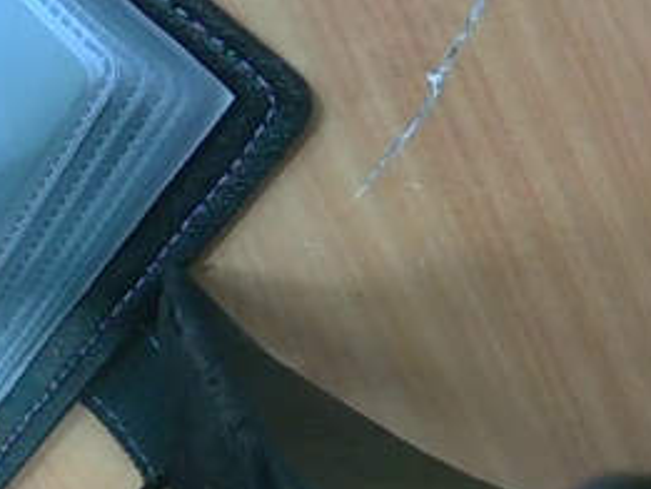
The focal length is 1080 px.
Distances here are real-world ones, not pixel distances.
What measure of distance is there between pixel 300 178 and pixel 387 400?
31 millimetres

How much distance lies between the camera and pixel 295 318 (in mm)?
146

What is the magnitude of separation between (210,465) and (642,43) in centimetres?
6.5

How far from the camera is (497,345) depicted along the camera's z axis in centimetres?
13.8

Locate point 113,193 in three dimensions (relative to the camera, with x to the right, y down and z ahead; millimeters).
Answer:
(-27, -6, 135)

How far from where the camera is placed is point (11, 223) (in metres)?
0.137

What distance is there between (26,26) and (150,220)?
30mm

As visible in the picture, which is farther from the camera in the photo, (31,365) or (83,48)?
(31,365)

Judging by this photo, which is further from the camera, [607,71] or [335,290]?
[335,290]

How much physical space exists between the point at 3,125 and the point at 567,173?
0.220 feet

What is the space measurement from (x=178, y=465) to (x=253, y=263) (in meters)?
0.038

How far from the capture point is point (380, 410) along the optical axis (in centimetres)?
14.7

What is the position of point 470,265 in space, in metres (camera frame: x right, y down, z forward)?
(0.016, 0.002, 0.136)

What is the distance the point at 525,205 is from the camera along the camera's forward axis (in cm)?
13.1

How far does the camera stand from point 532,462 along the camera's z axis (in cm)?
14.3

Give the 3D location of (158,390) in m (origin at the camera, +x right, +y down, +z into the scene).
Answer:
(-0.024, 0.021, 0.155)

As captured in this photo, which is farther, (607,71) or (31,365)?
(31,365)

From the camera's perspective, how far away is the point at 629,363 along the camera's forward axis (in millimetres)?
134

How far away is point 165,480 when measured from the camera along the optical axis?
0.518ft

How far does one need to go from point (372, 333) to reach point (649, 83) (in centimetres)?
4.5

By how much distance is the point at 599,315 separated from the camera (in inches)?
5.24
